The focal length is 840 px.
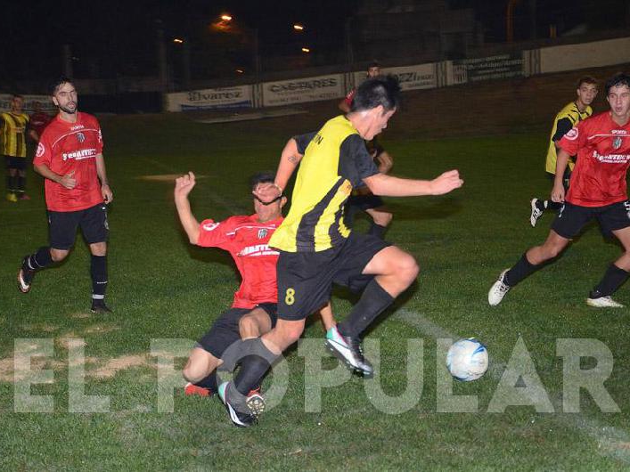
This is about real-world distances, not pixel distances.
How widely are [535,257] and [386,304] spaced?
9.48 ft

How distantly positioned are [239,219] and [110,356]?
171 centimetres

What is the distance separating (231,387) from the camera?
5.28 metres

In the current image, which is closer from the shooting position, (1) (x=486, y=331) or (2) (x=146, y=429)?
(2) (x=146, y=429)

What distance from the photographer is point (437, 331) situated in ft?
23.8

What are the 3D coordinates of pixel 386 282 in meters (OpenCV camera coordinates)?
(0.48, 0.31, 5.61)

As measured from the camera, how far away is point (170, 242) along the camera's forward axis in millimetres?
12042

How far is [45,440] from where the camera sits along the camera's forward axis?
16.7ft

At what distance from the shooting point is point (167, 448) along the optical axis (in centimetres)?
493

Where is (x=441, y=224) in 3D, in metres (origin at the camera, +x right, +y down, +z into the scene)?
(1.92, -0.17, 12.71)

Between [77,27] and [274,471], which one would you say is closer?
[274,471]

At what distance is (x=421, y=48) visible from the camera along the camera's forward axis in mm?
42804

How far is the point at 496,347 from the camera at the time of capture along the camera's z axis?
22.0 feet

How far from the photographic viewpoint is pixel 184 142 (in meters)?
31.9

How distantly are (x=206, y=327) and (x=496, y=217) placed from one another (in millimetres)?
6860

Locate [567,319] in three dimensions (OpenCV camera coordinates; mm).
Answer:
(2261, 747, 7524)

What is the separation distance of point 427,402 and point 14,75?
42116 mm

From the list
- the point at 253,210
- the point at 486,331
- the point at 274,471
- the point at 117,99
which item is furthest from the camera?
the point at 117,99

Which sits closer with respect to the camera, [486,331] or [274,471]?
[274,471]

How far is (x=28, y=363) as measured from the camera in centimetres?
675

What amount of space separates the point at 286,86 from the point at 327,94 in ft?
6.37

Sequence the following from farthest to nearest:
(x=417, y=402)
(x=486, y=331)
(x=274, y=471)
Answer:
(x=486, y=331) → (x=417, y=402) → (x=274, y=471)

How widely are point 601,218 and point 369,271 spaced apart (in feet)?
10.6
